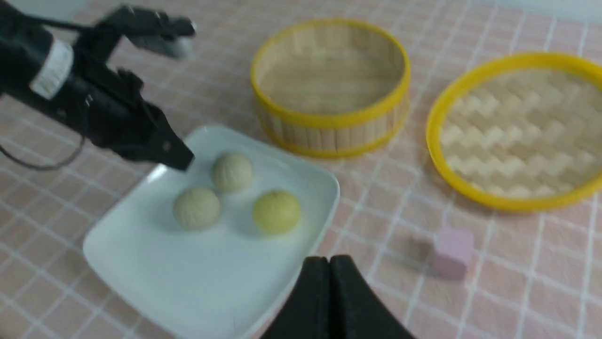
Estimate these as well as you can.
> What's the grasp width for the yellow bun seen at (x=276, y=208)? Report lengths in centimetres. Format: JSON
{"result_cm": 5.3}
> What's the depth to the plate seen at (x=205, y=280)? Report lengths in centimetres. Format: JSON
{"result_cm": 46.4}
> Check the length of the small pink cube. Report lengths in centimetres. Format: JSON
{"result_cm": 5.1}
> I'd like the distance from the camera to the small pink cube. Report lengths in centimetres. Format: JSON
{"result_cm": 43.1}
